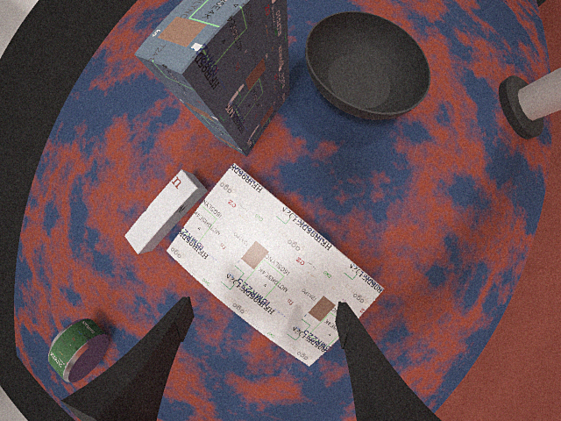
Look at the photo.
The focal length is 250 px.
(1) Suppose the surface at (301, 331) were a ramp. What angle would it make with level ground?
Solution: 0°.
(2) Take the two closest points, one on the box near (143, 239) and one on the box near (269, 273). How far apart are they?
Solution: 1.2 cm.
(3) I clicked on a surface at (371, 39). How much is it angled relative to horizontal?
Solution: 54°.
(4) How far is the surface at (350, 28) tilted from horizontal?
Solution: 66°.
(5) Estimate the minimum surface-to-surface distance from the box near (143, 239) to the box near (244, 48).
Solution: 4.0 cm.
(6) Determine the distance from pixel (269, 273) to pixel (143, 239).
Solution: 11.8 cm.
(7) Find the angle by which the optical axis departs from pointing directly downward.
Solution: 3°.
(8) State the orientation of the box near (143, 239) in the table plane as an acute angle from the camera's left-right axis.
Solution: 44°.
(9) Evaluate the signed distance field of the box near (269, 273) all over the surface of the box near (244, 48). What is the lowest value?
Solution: 1.3 cm.
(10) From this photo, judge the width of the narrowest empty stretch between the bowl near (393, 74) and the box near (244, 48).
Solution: 1.6 cm.
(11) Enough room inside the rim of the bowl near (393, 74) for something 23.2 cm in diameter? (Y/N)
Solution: N.
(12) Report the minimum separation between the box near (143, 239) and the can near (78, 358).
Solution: 11.8 cm.
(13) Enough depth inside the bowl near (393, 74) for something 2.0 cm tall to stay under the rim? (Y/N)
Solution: Y.
